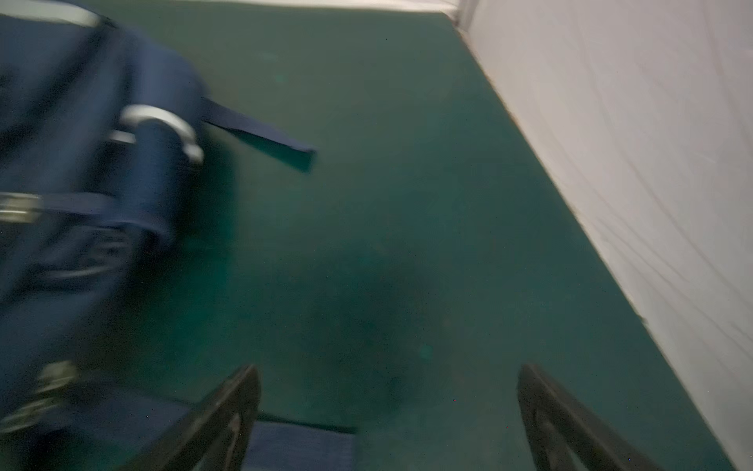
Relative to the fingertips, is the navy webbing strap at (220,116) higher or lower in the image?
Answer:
The navy webbing strap at (220,116) is higher in the image.
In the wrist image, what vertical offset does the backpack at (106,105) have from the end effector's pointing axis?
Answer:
It's 80 mm up.
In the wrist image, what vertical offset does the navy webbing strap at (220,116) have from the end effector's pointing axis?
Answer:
It's 68 mm up.
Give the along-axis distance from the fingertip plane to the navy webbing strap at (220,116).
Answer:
Approximately 224 mm.
